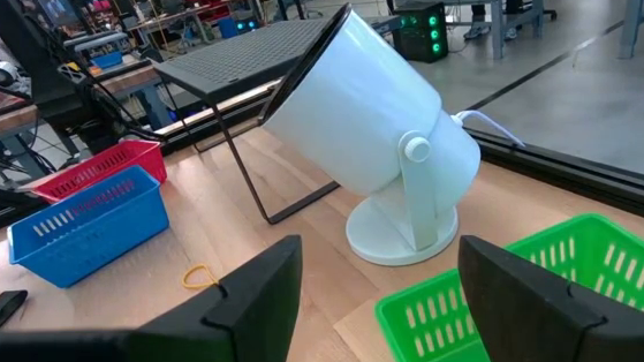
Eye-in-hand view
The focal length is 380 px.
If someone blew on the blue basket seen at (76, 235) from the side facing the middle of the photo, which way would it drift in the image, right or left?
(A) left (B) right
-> (A) left
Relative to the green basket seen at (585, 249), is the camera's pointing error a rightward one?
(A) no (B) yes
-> (A) no
